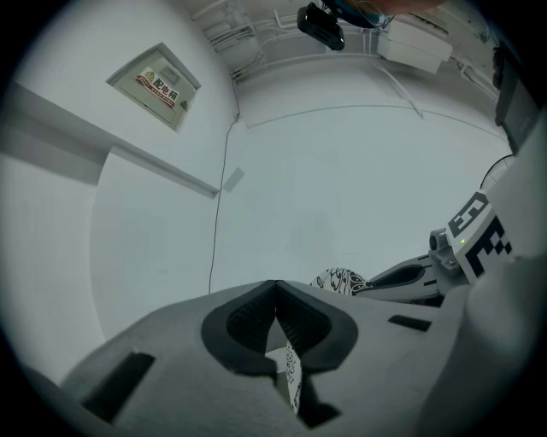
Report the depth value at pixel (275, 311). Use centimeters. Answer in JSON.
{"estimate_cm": 9.9}
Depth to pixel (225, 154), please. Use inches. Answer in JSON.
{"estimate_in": 35.7}
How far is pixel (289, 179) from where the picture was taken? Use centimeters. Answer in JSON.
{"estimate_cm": 84.0}
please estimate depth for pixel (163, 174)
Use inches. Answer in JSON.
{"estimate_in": 19.5}
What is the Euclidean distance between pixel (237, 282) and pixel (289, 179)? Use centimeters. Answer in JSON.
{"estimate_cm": 79.4}
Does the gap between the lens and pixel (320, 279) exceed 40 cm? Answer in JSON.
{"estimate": false}
